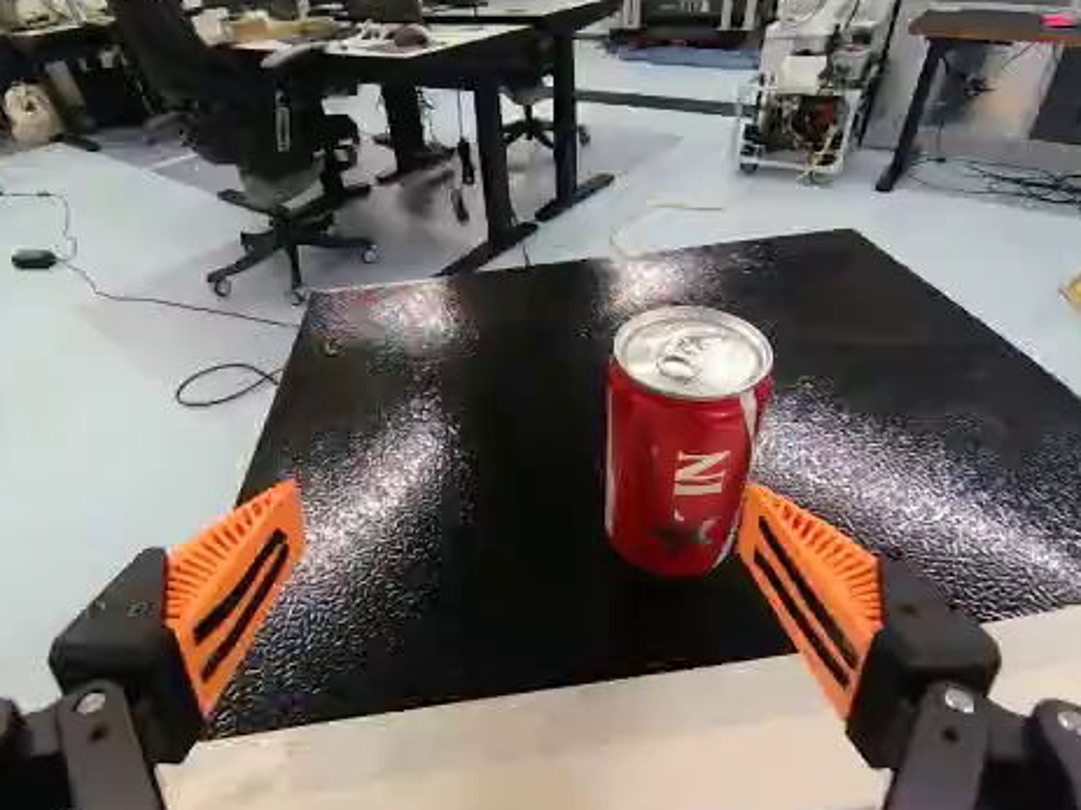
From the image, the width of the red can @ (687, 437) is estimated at 5.3 centimeters.
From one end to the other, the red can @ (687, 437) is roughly 11.5 centimeters.
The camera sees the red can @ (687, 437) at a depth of 19.2 centimeters.
